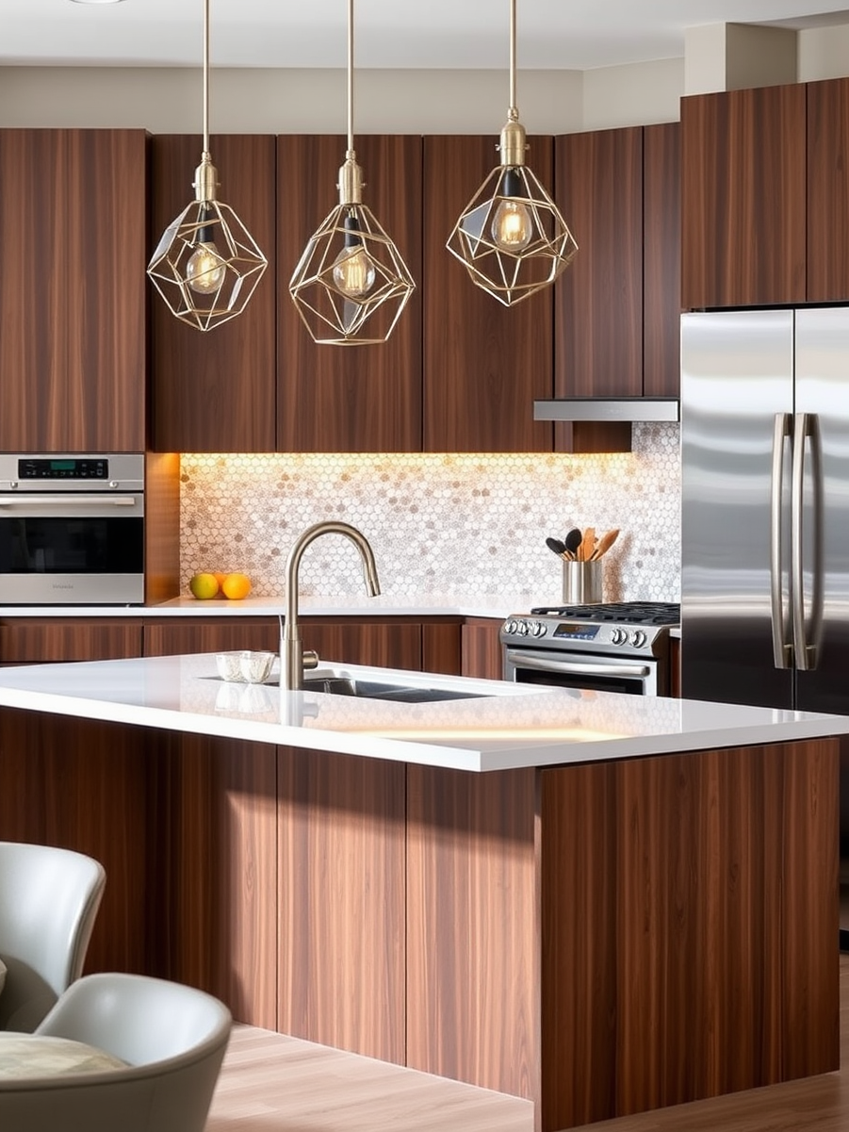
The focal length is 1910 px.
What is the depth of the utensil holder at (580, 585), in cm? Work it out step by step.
Opposite edges: (582, 561), (582, 605)
Actual size ≈ 15.7 cm
Size in the image = 605 - 561 = 44 px
Distance = focal length · actual size / size in the image = 1910 · 15.7 / 44 = 681.5 cm
